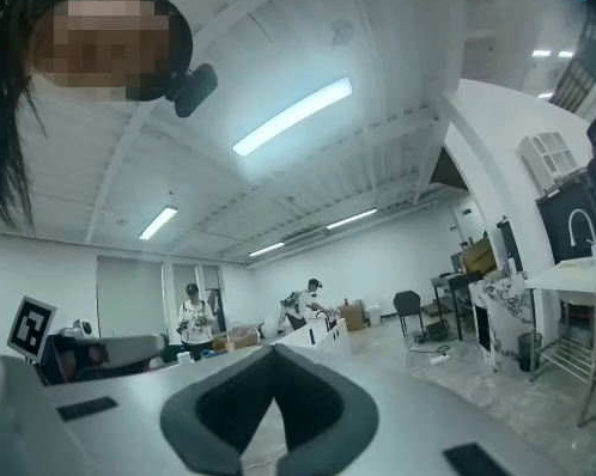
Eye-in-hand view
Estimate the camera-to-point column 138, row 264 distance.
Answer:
2.91 metres
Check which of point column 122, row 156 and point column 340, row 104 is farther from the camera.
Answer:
point column 340, row 104
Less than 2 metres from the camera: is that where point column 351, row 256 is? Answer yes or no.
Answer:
no
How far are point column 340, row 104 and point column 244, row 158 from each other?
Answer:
1.24 metres
